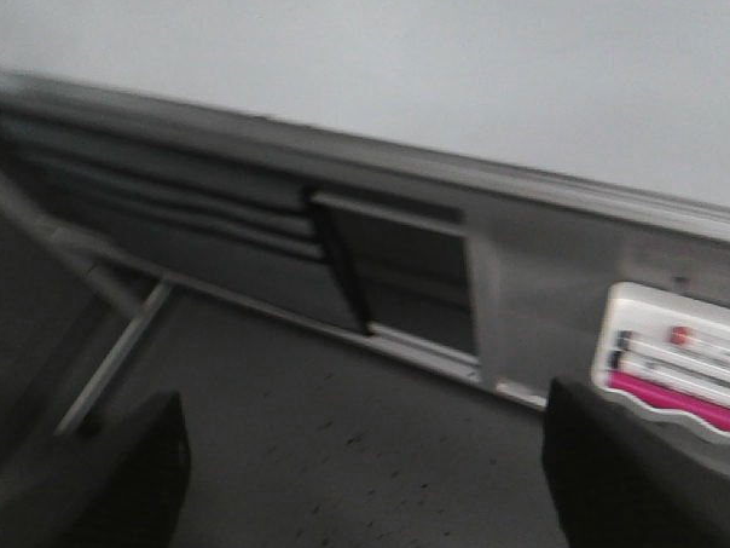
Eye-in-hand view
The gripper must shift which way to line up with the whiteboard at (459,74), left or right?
Right.

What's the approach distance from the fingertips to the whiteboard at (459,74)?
240 millimetres.

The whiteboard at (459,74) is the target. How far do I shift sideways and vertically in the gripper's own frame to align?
Right 53 millimetres and up 55 millimetres.

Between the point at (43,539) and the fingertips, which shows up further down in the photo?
The point at (43,539).

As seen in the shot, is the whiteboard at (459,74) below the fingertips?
No.

